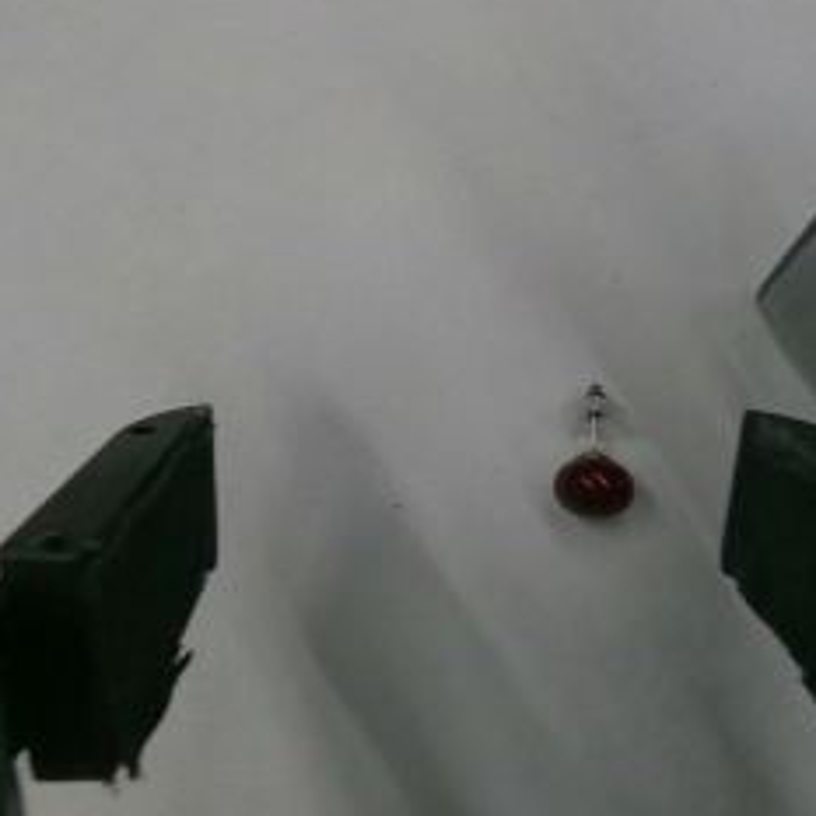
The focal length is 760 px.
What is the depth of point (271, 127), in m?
0.140
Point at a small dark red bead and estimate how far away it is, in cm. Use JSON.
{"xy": [593, 481], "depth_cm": 10.9}
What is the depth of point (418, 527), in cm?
11.9
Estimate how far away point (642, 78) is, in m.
0.132
